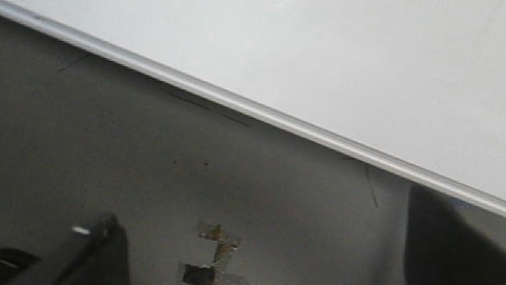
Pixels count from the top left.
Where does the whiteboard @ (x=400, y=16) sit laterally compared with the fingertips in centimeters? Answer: right: 9.7 cm
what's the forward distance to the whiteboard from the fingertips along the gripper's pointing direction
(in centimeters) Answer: approximately 27.9 cm
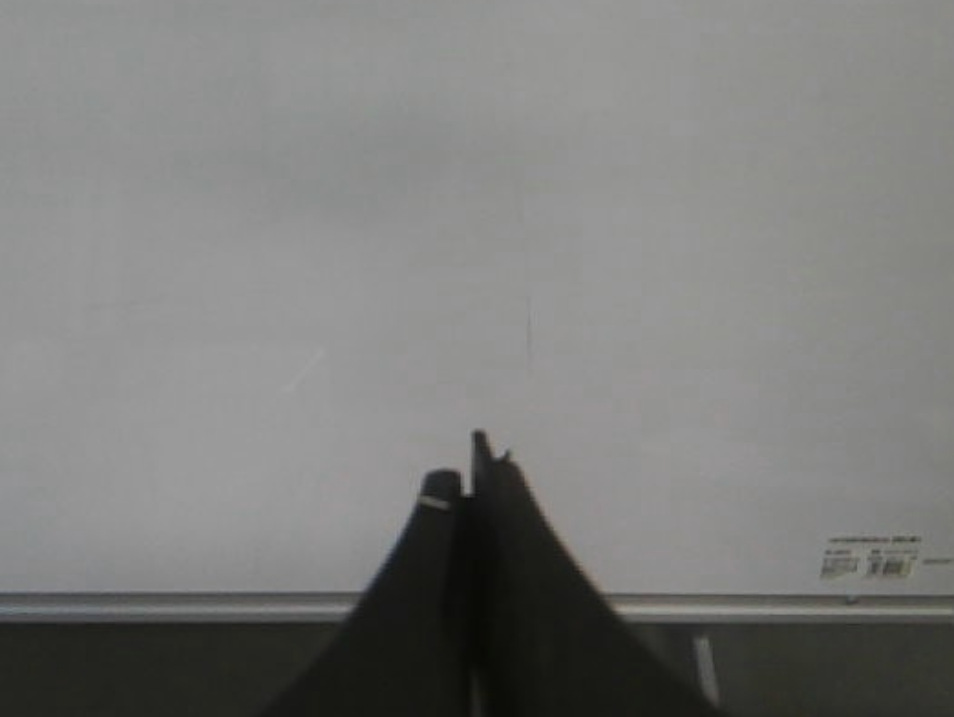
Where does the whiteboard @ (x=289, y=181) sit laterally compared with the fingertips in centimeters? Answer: left: 7.1 cm
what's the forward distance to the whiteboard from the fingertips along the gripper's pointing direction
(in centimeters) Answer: approximately 24.4 cm
